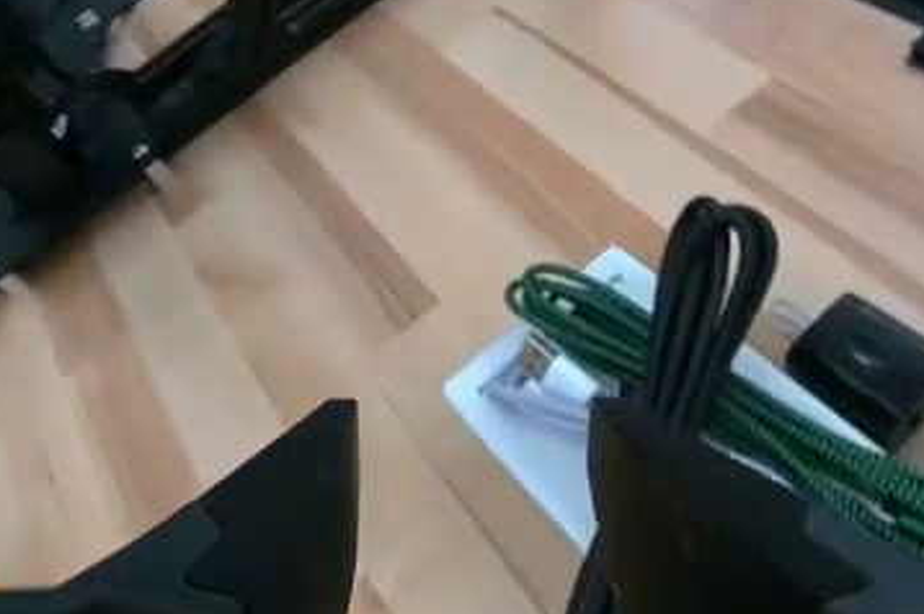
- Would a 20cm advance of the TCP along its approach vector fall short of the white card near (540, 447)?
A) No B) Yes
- A
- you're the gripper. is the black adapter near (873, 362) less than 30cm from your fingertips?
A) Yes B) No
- A
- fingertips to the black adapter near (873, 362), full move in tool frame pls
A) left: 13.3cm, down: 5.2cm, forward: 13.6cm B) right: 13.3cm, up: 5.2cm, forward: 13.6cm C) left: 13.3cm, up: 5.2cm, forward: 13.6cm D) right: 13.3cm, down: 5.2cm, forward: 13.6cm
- D
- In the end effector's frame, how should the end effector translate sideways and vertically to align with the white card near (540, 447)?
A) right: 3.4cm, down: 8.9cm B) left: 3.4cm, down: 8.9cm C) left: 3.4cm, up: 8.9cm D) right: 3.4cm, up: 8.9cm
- A
